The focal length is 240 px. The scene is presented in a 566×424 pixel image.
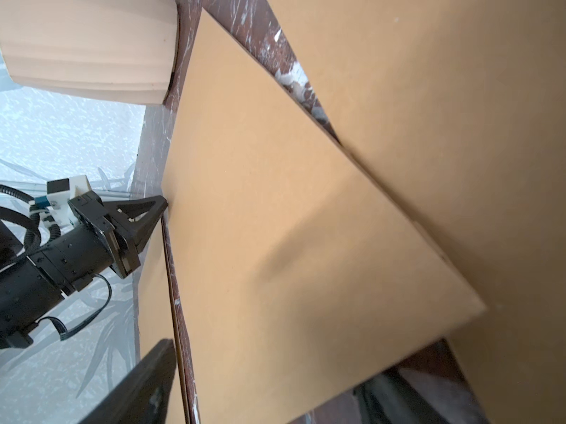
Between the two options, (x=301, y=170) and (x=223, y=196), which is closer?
(x=301, y=170)

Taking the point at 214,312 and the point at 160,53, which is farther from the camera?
the point at 160,53

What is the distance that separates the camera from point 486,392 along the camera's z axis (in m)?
0.069

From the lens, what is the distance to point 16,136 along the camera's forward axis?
0.518 meters

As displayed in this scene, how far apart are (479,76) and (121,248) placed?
325 mm

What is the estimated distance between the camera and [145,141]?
1.818 ft

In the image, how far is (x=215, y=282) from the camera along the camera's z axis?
191mm

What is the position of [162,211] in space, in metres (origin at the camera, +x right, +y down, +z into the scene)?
(-0.174, 0.000, 0.327)

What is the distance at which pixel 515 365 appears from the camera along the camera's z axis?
0.213 feet

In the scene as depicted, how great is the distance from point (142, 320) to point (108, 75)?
0.424 meters

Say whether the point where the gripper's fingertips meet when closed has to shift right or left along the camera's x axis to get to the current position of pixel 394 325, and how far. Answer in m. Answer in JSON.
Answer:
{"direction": "right", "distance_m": 0.046}

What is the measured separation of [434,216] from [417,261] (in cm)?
1.4

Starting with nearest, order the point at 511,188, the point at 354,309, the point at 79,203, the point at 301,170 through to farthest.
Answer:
the point at 511,188, the point at 354,309, the point at 301,170, the point at 79,203

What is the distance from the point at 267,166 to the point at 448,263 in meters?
0.095

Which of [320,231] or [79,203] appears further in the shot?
[79,203]

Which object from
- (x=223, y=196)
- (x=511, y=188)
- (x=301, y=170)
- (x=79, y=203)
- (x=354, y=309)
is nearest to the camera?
(x=511, y=188)

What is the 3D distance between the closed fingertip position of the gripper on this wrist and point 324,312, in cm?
3.1

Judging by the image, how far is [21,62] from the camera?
0.814 ft

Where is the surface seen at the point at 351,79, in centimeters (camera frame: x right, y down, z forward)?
(2.8, -5.1, 10.3)

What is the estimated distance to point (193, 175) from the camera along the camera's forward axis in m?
0.254

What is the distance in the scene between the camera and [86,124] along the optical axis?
56.3 centimetres

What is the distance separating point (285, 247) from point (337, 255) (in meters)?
0.032

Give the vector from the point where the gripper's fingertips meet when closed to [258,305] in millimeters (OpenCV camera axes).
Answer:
(-7, 2, 50)

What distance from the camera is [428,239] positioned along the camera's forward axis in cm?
7.9

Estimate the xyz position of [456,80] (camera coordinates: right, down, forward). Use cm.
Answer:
(5.1, -3.7, 7.7)

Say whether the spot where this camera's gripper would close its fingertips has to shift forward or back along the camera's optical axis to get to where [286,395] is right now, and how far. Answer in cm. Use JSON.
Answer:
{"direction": "forward", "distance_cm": 3.2}

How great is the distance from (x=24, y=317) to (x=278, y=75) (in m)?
0.304
